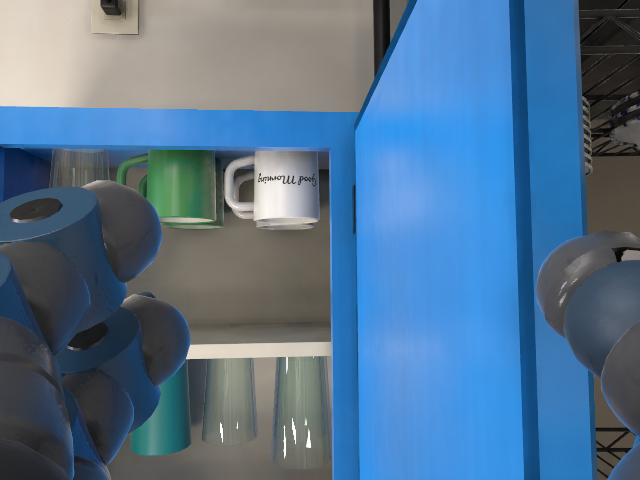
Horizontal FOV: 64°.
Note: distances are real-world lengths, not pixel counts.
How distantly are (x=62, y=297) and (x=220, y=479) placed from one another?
0.768 meters

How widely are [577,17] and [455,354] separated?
13.2cm

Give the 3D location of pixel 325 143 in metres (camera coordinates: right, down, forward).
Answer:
(0.006, -0.106, 0.558)

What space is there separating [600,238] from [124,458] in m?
0.803

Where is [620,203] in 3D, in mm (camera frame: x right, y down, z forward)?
(1223, -149, 2069)

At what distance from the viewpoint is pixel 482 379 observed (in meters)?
0.184

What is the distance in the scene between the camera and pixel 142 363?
0.110m

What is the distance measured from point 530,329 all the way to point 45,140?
53.4cm

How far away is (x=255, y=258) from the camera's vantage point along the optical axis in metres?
0.783

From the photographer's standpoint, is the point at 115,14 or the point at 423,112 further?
the point at 115,14

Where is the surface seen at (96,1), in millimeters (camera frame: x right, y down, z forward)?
(-348, -371, 791)

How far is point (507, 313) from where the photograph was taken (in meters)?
0.162

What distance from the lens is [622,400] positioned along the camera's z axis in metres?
0.081

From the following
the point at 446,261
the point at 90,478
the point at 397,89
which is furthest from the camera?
the point at 397,89

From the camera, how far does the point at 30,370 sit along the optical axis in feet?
0.208

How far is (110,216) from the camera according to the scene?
0.096 meters

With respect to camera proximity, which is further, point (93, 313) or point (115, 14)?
point (115, 14)

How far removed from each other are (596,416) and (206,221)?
1.977m

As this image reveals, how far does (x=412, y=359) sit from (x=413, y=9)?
0.643ft

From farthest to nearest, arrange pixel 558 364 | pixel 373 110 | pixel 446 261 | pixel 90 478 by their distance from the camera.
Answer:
pixel 373 110
pixel 446 261
pixel 558 364
pixel 90 478

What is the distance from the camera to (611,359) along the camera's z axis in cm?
8.3

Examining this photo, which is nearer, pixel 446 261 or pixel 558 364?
pixel 558 364

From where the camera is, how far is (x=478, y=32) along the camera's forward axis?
0.186 m
